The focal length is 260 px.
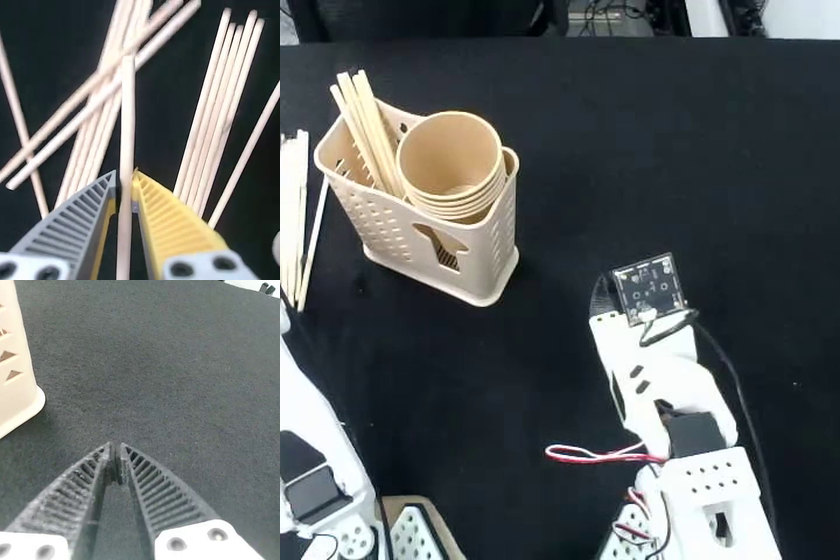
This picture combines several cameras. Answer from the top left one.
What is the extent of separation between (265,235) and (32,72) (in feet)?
0.701

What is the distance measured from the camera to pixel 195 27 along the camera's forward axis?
0.190 metres

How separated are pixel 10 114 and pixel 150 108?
0.354ft

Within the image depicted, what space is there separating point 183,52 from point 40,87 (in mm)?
109

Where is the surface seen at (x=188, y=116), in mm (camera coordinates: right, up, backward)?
(36, 17, -197)

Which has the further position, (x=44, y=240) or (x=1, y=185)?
(x=1, y=185)

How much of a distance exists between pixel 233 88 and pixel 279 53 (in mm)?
39

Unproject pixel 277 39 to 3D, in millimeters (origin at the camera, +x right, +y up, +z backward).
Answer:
(96, 70, -187)

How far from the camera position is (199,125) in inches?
7.70

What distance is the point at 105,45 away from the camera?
19.2 centimetres

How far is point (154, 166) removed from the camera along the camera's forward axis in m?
0.202

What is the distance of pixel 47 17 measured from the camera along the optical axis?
193 mm

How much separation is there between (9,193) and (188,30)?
7.28 inches

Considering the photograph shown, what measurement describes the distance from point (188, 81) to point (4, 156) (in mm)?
153

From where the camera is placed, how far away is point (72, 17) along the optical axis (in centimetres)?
19.2

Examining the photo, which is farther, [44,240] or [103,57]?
[103,57]

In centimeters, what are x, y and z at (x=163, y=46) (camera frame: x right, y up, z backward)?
(1.7, 6.7, -19.2)

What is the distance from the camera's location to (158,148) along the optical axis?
20.1 centimetres

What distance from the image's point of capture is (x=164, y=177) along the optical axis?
0.202 metres

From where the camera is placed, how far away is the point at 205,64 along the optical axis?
192 mm
